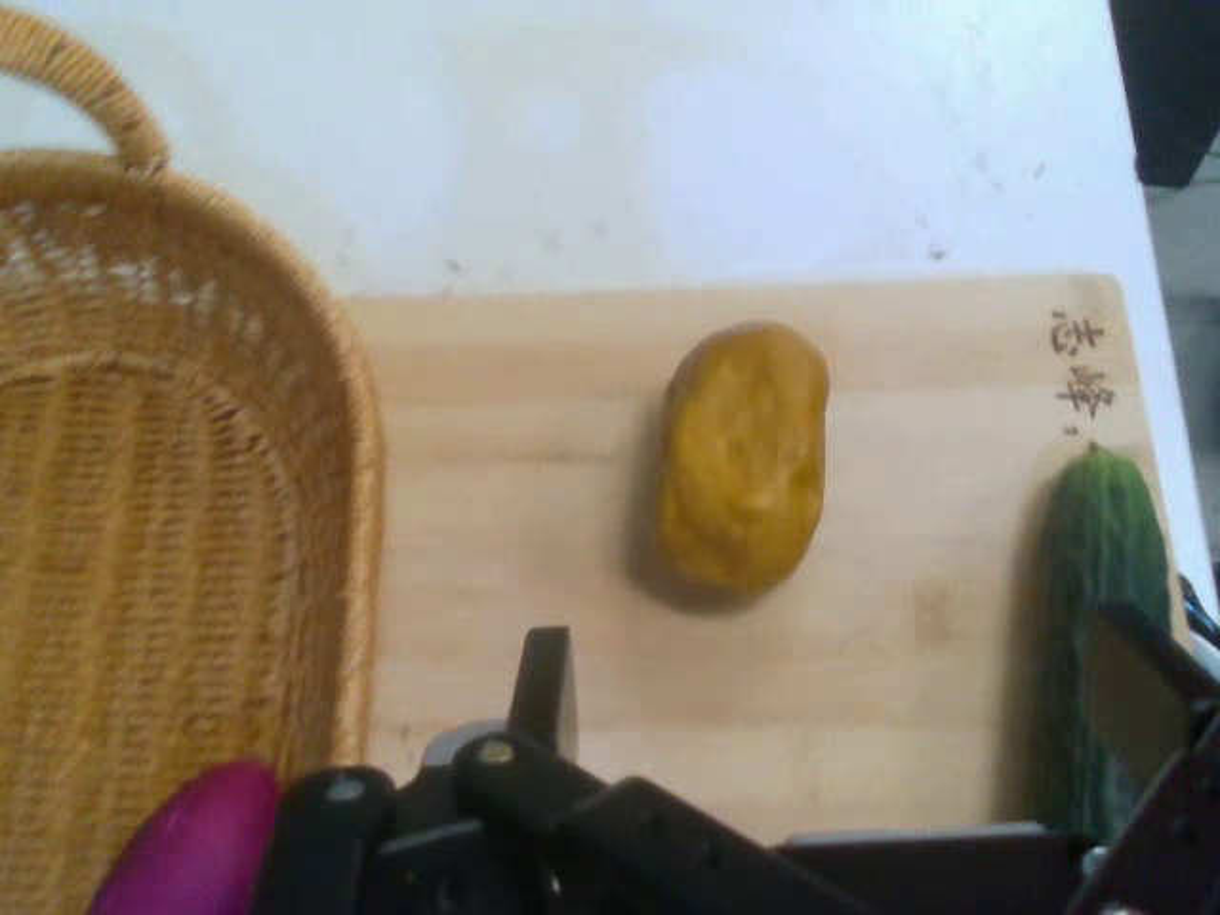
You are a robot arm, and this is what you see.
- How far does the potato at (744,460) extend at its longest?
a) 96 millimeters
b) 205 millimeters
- a)
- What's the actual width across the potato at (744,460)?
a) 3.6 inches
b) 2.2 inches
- b)
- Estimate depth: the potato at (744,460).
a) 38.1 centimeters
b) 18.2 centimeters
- a)
